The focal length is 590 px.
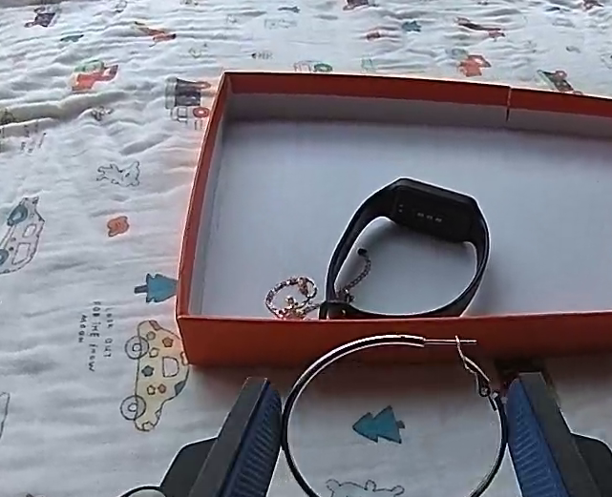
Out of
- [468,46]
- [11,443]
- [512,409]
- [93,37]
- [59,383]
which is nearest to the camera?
[512,409]

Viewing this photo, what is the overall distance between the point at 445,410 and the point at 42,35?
420 mm

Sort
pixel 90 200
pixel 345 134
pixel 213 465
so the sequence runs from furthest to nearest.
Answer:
pixel 345 134, pixel 90 200, pixel 213 465

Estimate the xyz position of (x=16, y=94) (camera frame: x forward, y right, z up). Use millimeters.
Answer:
(369, -207, 105)

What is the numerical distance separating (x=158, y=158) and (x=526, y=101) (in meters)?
0.24

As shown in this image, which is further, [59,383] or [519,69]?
[519,69]

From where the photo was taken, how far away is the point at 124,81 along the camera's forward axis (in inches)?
15.06

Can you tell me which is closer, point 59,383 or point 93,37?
point 59,383

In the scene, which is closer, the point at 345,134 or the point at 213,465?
the point at 213,465

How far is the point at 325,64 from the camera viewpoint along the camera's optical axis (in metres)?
0.42

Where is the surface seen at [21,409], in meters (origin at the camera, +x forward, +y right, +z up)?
(0.212, -0.117, -0.064)

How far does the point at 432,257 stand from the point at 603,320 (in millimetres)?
90

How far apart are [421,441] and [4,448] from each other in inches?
6.40

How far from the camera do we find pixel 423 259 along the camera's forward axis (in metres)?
0.28

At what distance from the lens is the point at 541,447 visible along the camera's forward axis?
95 mm

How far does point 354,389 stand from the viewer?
0.746 ft

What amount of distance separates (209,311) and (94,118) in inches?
7.11

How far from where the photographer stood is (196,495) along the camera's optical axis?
0.277 ft

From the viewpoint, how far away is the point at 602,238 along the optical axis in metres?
0.30

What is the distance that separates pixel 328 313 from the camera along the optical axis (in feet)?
0.76

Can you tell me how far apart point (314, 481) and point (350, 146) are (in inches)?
8.14

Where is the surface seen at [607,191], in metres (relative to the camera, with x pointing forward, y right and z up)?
(0.326, 0.184, 0.035)

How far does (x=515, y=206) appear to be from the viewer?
0.31m
